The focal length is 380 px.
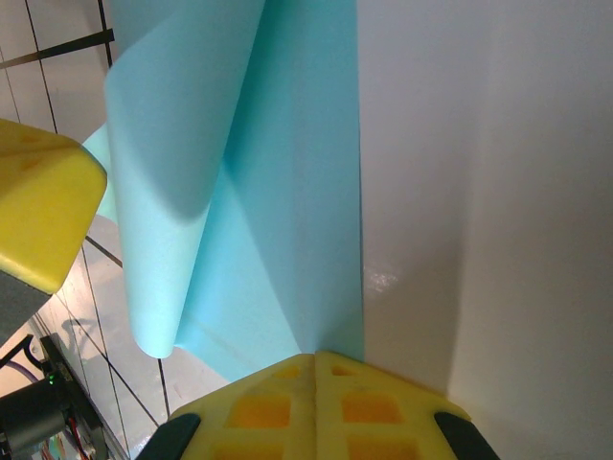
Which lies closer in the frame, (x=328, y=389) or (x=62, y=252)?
(x=328, y=389)

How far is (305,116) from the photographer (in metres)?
0.077

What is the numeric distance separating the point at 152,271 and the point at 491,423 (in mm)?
89

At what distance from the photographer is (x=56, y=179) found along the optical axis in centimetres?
10.2

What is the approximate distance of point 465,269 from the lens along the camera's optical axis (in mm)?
61

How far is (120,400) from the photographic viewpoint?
0.278 m

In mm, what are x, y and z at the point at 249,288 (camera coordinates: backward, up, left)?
(-110, -16, 16)

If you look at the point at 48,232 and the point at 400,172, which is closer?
the point at 400,172

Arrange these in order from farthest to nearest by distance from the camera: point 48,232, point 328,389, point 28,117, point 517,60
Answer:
point 28,117
point 48,232
point 328,389
point 517,60

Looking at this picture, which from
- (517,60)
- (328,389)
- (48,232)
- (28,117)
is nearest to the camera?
(517,60)

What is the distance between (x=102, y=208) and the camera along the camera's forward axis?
0.415 feet

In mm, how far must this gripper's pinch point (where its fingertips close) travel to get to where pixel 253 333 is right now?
28

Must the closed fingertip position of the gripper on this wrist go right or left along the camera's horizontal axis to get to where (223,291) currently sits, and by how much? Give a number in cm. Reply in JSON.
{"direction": "left", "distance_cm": 2.8}

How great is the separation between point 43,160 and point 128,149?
39 mm

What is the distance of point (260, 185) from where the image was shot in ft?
0.307

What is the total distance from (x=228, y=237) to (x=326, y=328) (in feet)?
0.133

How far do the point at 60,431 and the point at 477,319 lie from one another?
50.6 cm

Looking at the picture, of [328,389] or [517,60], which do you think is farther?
[328,389]

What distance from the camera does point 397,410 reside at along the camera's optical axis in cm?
6.6

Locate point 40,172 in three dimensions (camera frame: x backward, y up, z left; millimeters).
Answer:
(-99, 16, 70)

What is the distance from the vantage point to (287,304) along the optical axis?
0.321 ft

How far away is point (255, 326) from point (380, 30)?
0.084 meters

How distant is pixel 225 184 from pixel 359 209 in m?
0.045

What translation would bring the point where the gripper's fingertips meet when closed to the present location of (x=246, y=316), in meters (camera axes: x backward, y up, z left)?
(-0.021, 0.009, 0.020)

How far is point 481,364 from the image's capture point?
2.49 inches

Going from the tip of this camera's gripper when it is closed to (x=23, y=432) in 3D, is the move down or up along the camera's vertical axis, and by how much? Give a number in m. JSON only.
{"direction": "down", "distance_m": 0.168}

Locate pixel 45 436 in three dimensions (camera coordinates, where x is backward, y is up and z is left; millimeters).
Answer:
(-399, -215, 277)
